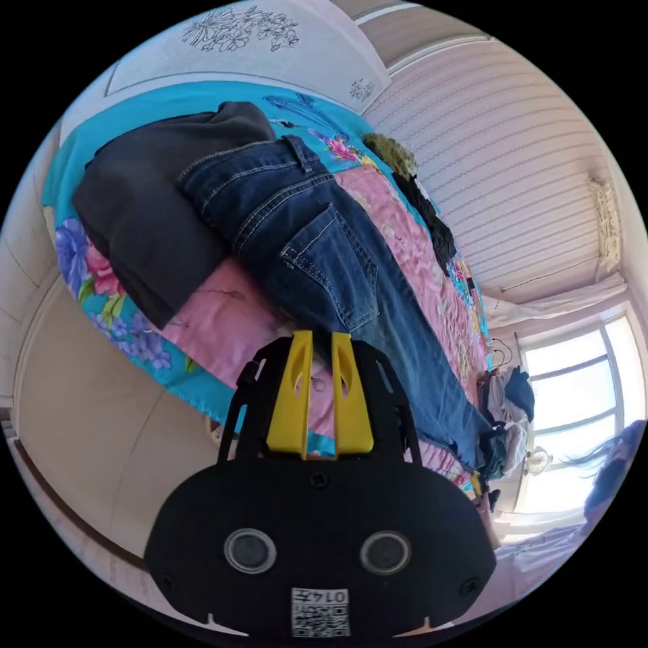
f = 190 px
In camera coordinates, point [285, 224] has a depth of 7.6 in.
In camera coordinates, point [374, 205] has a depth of 20.9 in.
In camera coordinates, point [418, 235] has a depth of 28.2 in.
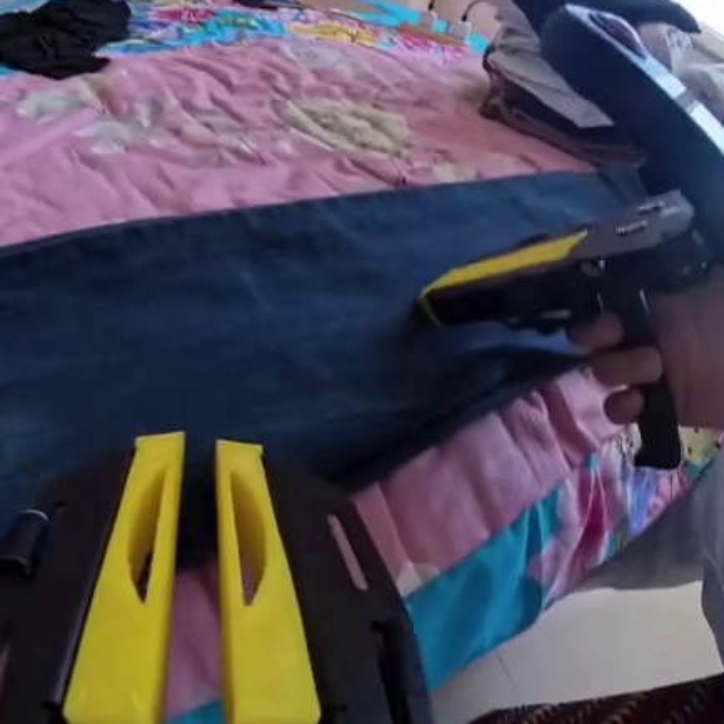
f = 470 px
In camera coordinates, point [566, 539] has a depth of 14.0 in.
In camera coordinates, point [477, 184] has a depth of 20.7 in.
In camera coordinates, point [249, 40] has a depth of 35.4 in.
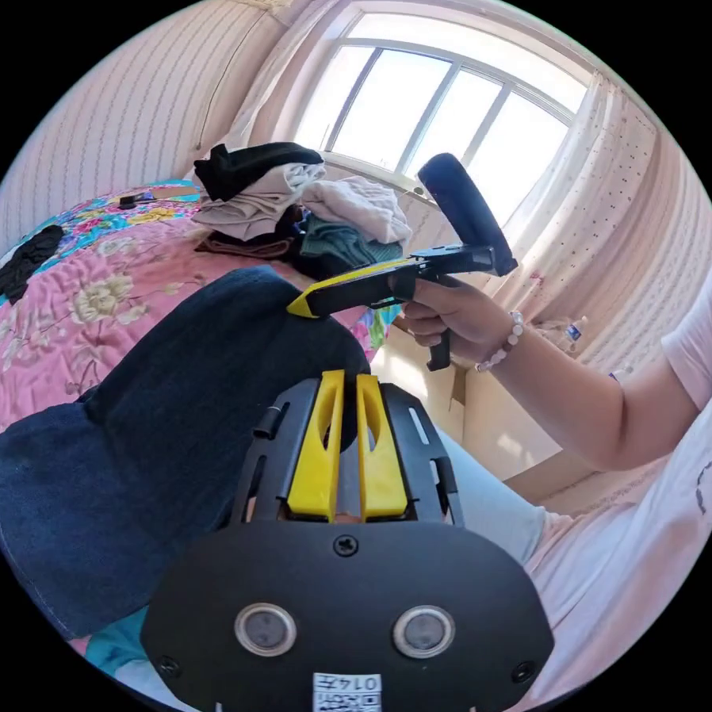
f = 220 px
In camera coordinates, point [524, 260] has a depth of 47.8 in.
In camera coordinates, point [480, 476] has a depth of 10.1 in.
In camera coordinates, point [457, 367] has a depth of 78.8 in.
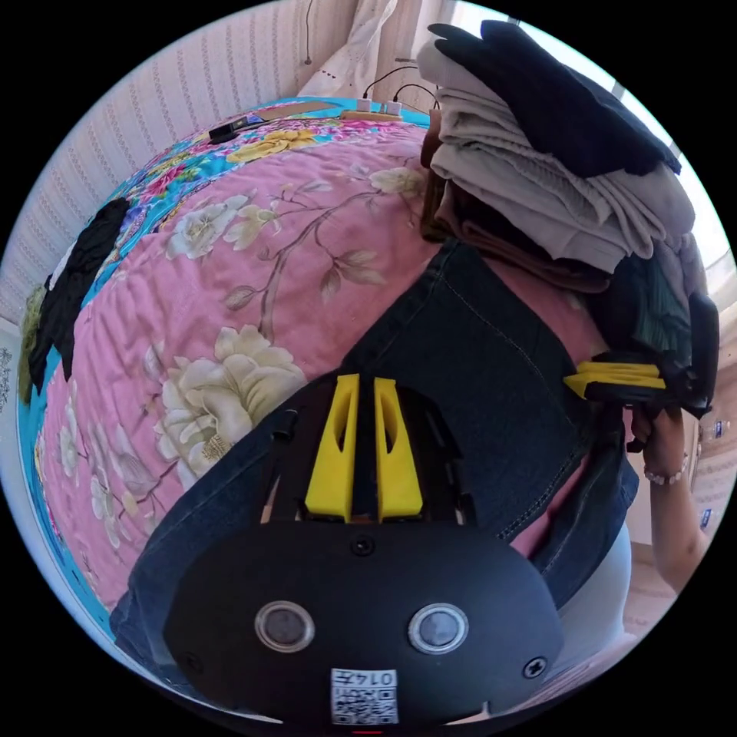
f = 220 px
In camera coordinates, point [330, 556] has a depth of 1.7 in.
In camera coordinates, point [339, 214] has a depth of 9.5 in.
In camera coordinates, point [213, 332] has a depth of 7.9 in.
